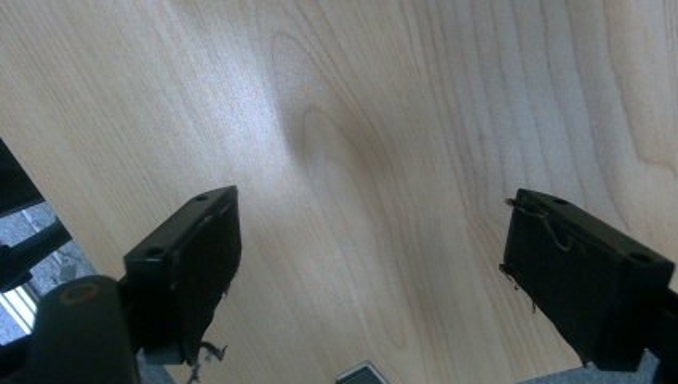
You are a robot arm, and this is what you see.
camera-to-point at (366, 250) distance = 15.9 centimetres
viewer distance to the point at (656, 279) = 6.1 centimetres
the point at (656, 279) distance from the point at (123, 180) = 17.5 centimetres
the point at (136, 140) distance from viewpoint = 14.4 centimetres
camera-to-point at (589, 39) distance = 12.8 centimetres
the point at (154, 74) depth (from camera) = 13.5 centimetres
